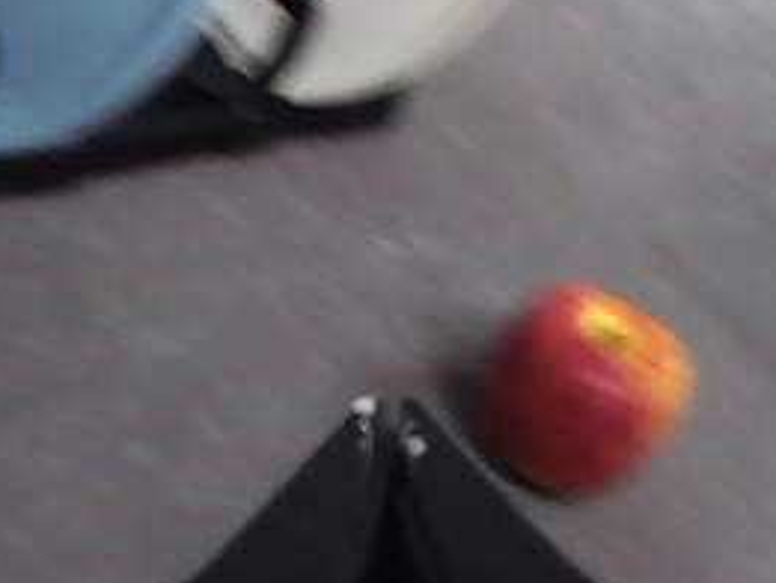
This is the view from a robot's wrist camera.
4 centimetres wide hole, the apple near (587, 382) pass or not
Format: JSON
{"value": false}
